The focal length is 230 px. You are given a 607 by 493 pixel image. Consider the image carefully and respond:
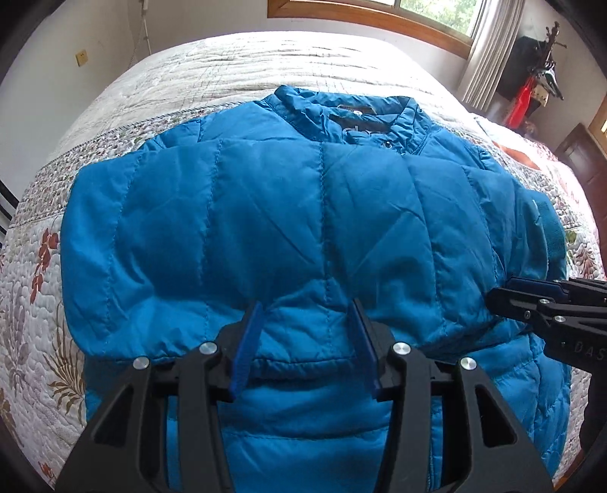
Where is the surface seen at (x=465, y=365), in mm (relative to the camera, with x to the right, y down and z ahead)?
(57, 41, 61)

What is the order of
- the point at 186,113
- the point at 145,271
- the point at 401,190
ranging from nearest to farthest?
the point at 145,271
the point at 401,190
the point at 186,113

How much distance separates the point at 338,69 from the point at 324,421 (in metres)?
0.50

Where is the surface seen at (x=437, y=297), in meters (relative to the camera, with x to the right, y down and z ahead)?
(0.076, 0.027, 0.117)

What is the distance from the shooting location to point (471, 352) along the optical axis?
0.11m

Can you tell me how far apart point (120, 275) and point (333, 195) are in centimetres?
13.8

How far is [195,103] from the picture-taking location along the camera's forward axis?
0.26 meters

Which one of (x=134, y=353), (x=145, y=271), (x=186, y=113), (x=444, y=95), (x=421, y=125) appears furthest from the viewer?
(x=444, y=95)

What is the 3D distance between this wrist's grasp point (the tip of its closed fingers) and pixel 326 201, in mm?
64

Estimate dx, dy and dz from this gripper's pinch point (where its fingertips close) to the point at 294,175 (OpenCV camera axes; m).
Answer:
(-0.006, -0.080, 0.008)

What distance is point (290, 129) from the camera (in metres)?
0.19

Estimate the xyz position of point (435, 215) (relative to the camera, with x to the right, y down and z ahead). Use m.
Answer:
(0.085, -0.022, 0.134)

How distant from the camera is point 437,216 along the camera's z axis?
13.4 cm

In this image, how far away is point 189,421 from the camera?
0.140 ft

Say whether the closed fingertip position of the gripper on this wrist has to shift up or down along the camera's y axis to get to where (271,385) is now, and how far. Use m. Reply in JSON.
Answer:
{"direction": "down", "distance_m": 0.036}

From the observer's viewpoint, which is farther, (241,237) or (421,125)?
(421,125)

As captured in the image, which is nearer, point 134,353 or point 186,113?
point 134,353

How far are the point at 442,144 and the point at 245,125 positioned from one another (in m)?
0.21

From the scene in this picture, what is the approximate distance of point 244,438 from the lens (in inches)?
3.53

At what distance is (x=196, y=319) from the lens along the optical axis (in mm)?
112

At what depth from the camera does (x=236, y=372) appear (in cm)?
6.9

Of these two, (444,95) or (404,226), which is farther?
(444,95)

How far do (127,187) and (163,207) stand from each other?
0.04 m

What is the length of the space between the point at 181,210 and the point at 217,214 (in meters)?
0.02

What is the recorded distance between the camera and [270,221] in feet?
0.42

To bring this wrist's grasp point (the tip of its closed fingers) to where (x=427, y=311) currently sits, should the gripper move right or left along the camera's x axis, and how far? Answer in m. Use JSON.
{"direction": "right", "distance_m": 0.069}

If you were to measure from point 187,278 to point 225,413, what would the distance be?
0.254ft
